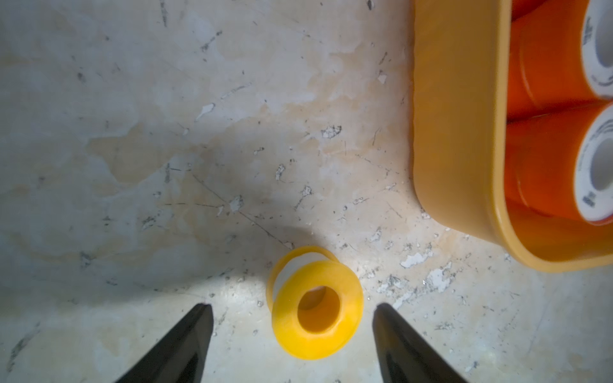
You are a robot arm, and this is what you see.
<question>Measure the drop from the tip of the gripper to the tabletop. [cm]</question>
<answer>The fingertips are 4.9 cm off the tabletop.</answer>
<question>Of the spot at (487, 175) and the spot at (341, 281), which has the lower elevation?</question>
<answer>Of the spot at (487, 175) and the spot at (341, 281), the spot at (341, 281) is lower.</answer>
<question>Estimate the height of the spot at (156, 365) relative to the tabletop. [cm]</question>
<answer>Relative to the tabletop, the height of the spot at (156, 365) is 7.7 cm.</answer>
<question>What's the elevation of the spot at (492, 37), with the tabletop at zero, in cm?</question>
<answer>Relative to the tabletop, the height of the spot at (492, 37) is 6.4 cm.</answer>
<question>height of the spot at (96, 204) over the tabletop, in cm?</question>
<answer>Measured up from the tabletop, the spot at (96, 204) is at 0.0 cm.</answer>
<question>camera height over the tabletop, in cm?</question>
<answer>The lens's height over the tabletop is 13.9 cm.</answer>
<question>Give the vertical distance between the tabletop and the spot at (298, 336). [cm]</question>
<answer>Relative to the tabletop, the height of the spot at (298, 336) is 2.8 cm.</answer>
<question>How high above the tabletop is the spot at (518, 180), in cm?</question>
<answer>The spot at (518, 180) is 2.9 cm above the tabletop.</answer>
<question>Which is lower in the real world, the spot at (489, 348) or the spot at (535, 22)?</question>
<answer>The one that's lower is the spot at (489, 348).</answer>
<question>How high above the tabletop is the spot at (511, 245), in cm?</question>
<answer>The spot at (511, 245) is 6.8 cm above the tabletop.</answer>
